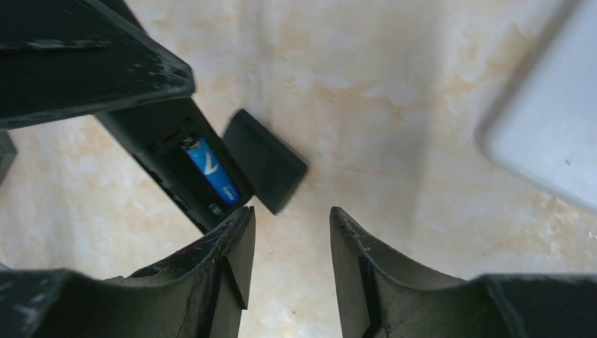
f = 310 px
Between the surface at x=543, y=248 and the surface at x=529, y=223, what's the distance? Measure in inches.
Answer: 0.5 inches
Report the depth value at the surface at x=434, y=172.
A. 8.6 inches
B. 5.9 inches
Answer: B
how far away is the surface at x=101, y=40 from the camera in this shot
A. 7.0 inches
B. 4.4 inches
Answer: B
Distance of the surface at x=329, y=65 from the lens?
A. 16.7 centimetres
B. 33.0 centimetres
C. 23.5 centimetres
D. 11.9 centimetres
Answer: A
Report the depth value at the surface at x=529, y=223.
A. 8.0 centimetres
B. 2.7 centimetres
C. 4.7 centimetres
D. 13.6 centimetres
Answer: D
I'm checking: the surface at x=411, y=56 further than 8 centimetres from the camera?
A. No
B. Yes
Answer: B
